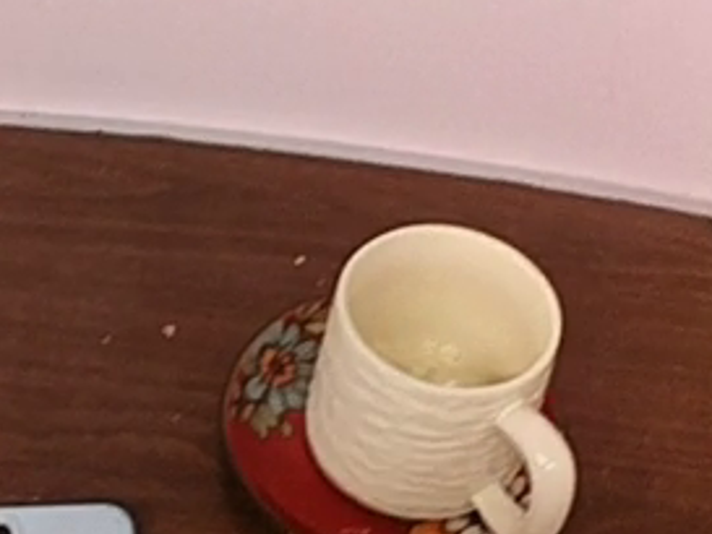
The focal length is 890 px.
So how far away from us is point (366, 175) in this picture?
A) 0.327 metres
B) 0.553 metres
B)
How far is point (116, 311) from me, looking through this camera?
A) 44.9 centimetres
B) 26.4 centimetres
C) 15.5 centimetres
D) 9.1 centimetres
A)
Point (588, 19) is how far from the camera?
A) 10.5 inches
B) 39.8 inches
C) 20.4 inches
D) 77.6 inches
C)
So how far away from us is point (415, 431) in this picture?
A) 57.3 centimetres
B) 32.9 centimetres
B)
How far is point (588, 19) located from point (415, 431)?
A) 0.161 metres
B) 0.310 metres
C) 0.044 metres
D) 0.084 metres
B)
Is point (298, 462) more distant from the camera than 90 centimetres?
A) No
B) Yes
A)
